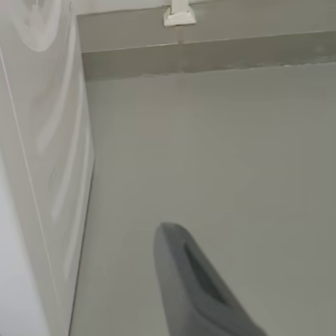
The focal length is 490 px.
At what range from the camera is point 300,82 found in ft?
3.420

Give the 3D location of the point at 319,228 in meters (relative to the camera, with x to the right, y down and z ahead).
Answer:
(0.194, 0.080, 0.715)

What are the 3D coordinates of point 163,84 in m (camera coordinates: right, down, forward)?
(-0.012, -0.179, 1.070)

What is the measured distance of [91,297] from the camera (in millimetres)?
616

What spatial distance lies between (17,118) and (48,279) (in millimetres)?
177

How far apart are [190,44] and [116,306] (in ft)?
2.093

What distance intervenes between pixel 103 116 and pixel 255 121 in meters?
0.282

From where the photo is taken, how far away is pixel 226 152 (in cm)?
86.2

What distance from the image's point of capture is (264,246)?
688 mm

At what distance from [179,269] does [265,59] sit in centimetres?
104.9

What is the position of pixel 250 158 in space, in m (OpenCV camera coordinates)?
(0.128, -0.015, 0.846)

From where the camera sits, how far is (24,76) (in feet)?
1.301

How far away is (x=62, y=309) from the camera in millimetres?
530

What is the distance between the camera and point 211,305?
8.4cm

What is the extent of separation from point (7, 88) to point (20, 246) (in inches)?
5.22

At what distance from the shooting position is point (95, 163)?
84.3 centimetres

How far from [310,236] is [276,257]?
0.202ft

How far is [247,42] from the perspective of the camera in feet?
3.510
